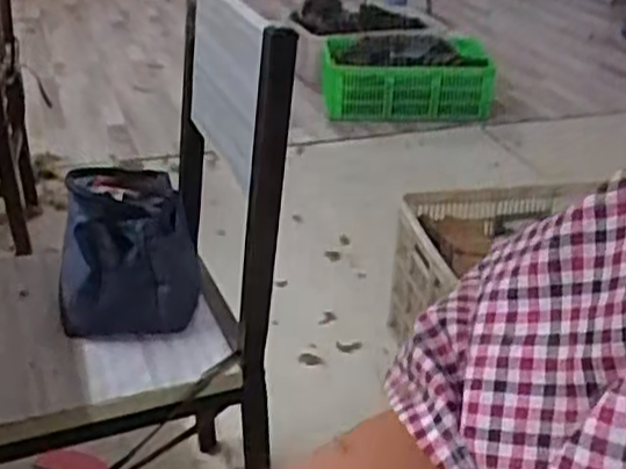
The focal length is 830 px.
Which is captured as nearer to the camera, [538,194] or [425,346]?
[425,346]

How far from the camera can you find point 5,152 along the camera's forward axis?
189.2 cm

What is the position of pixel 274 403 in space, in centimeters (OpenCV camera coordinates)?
(-7.8, 34.4, 168.1)

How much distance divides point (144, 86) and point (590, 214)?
2670mm

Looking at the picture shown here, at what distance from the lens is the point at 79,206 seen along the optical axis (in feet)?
3.493

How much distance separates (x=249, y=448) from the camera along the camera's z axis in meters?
1.073

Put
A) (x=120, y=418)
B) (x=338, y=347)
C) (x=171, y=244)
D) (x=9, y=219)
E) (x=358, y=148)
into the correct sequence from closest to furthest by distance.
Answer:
(x=120, y=418), (x=171, y=244), (x=338, y=347), (x=9, y=219), (x=358, y=148)

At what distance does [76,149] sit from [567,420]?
7.668 feet

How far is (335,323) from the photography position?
176.0 centimetres

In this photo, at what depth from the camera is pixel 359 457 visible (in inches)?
13.30

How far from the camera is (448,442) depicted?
33.6 centimetres

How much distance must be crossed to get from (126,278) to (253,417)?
0.789 feet

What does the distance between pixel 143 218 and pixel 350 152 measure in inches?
62.25

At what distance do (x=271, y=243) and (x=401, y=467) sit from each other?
1.955 feet

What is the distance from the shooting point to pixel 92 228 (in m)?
1.069

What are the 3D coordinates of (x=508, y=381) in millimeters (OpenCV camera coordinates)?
(74, 55, 314)

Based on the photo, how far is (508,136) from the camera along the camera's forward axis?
8.682 ft

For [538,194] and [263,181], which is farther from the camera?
[538,194]

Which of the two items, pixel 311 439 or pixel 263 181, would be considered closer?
pixel 263 181

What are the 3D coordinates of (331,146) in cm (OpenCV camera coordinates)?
(5.8, -27.3, 257.8)

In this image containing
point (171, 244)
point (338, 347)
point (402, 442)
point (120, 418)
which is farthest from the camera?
point (338, 347)

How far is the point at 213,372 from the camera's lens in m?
0.987

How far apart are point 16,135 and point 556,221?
1.714 meters
